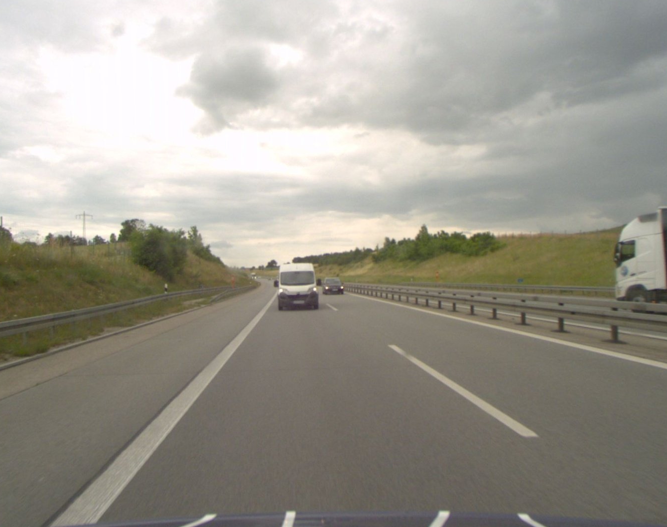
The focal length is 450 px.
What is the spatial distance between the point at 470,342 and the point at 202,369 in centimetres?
654

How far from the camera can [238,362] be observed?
354 inches

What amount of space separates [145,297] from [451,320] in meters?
16.5

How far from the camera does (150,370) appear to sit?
27.1 feet

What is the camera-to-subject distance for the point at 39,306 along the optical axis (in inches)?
524

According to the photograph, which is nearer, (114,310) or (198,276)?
(114,310)

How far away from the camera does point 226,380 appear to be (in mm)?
7400

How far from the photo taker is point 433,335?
12.6 metres

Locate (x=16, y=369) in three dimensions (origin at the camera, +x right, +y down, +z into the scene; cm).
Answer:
(-631, 208, 829)

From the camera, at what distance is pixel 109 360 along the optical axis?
9.54 metres

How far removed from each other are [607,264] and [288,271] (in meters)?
30.3

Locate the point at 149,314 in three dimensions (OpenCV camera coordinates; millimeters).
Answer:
(-8516, 2315, 19834)

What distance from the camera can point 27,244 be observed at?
54.4ft

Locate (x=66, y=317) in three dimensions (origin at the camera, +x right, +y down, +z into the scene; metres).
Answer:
(-7.27, 1.45, 11.49)

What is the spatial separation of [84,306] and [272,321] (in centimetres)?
707

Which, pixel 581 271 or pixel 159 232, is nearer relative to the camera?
pixel 159 232

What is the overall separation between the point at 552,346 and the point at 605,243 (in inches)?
1735

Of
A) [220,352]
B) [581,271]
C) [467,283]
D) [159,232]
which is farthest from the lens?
[467,283]

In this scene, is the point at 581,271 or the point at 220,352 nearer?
the point at 220,352

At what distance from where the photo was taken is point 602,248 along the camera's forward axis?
47891 millimetres

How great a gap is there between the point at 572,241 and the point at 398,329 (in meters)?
50.1

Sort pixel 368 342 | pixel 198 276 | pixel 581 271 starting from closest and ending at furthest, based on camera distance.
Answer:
pixel 368 342 → pixel 581 271 → pixel 198 276

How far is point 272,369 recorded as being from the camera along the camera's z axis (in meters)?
8.26
